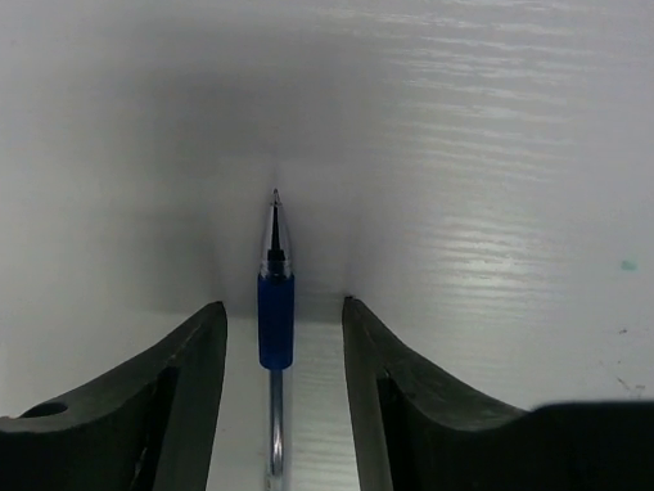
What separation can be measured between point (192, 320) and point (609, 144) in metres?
0.12

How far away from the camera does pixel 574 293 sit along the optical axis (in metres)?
0.15

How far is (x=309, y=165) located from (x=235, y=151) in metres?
0.02

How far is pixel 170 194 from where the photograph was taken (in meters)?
0.14

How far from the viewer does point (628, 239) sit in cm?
14.3

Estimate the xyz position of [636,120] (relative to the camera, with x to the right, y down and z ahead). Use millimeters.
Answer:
(77, -31, 129)

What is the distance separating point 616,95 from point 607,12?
0.02 metres

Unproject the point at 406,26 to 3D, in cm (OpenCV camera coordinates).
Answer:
(1.9, -5.2, 12.0)

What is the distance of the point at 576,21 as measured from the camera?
0.12 metres

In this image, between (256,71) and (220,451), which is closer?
(256,71)

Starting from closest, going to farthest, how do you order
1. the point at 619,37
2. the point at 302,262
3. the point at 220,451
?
the point at 619,37
the point at 302,262
the point at 220,451

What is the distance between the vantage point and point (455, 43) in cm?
12.2

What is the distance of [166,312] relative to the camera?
0.512ft

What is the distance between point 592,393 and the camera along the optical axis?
16.7 cm

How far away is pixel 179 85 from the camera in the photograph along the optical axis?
0.13m

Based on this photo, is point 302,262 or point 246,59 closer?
point 246,59

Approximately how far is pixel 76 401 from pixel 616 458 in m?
0.07

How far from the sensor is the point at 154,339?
16.1 centimetres

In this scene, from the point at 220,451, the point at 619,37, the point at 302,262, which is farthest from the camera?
the point at 220,451

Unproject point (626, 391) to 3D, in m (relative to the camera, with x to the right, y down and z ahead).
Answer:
(0.096, 0.047, 0.166)

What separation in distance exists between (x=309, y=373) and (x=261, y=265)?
0.141ft

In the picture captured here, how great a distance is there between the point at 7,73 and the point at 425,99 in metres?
0.11
